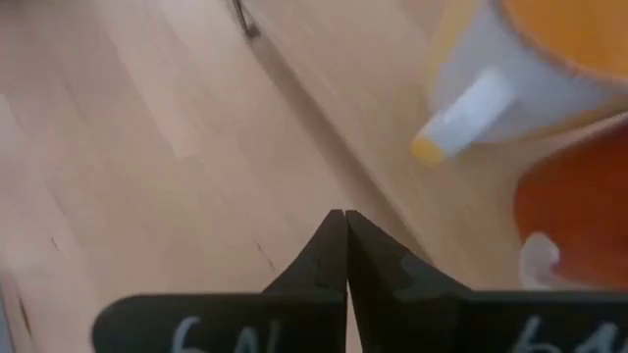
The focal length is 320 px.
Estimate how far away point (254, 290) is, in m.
0.225
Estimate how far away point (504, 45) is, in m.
0.107
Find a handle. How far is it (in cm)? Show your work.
Location: (458, 123)
Endpoints: (450, 105), (478, 136)
Apparent size = √((478 - 450)² + (136 - 105)²) = 42 px
Physical size ≈ 1.6 cm
Depth = focal length · physical size / apparent size = 320 · 1.6 / 42 = 12.2 cm
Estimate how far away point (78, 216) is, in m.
0.235
